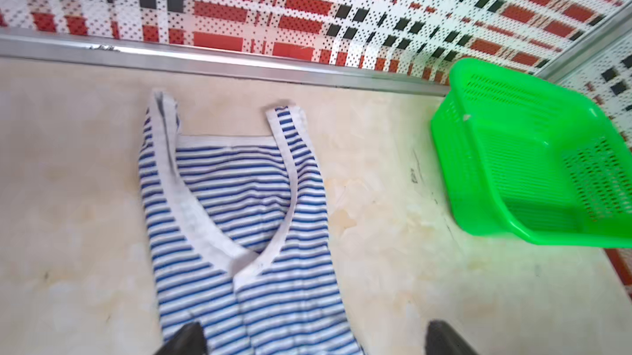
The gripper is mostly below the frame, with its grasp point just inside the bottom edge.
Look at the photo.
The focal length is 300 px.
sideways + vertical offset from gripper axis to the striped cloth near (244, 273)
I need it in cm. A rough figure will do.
7 to the left / 13 down

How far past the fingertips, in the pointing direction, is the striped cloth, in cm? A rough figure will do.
16

